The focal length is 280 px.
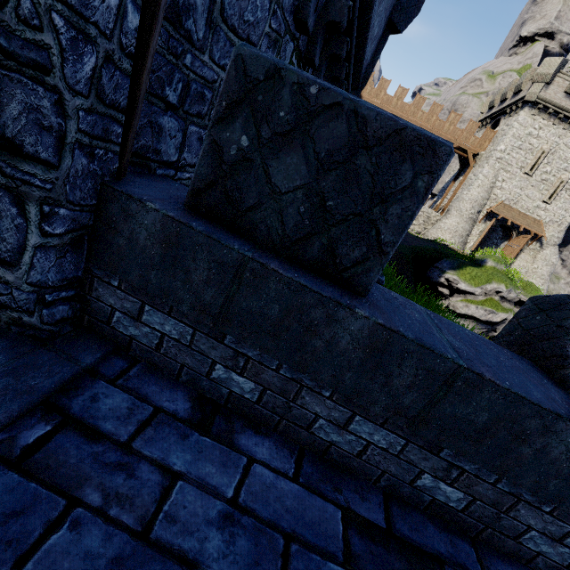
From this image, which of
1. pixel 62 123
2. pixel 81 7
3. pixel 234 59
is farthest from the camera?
pixel 234 59

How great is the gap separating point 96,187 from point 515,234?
36.8 m

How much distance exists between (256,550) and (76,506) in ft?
2.65

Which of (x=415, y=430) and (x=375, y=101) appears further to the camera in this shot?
(x=375, y=101)

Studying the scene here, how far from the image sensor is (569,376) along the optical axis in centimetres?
208

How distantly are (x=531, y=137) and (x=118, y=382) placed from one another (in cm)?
3714

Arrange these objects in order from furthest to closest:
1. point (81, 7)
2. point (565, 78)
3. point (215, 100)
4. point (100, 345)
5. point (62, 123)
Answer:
point (565, 78) → point (215, 100) → point (100, 345) → point (62, 123) → point (81, 7)

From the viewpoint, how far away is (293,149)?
65.5 inches

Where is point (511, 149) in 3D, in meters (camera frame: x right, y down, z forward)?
(21.42, -12.84, 26.94)

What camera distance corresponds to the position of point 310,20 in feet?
11.2

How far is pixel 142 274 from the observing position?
5.82ft

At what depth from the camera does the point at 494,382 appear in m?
1.57

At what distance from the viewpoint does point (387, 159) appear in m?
1.59

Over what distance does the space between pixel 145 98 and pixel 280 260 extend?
144cm

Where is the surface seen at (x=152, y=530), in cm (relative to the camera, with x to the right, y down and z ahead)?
(-56, 105, 121)

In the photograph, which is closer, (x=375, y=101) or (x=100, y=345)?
(x=100, y=345)

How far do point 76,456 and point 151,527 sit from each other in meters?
0.49

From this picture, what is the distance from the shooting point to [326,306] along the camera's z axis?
5.29 feet

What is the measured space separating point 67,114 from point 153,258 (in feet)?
2.56

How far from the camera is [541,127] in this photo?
26.1 metres

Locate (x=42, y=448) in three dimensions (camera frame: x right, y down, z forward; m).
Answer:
(-1.12, 0.76, 1.32)

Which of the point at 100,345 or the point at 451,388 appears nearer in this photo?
the point at 451,388

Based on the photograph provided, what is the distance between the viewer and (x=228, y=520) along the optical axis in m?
1.37
